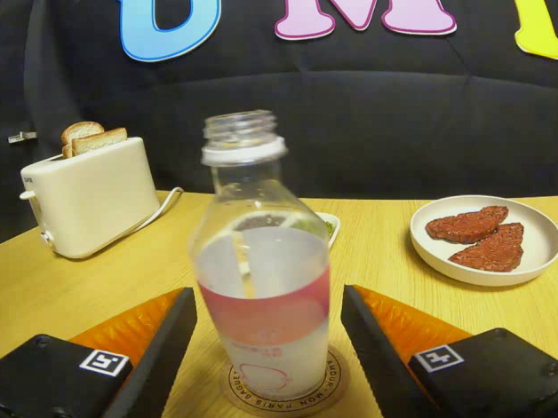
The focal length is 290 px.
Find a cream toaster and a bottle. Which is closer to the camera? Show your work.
Cream toaster: at (91, 194), depth ≈ 37.0 cm
Bottle: at (265, 270), depth ≈ 9.8 cm
Depths: 9.8 < 37.0
Answer: bottle
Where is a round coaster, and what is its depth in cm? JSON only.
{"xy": [334, 383], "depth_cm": 13.5}
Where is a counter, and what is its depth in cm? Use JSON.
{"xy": [51, 287], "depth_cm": 27.0}
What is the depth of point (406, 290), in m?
0.229
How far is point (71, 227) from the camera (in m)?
0.335
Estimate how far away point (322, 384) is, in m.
0.136
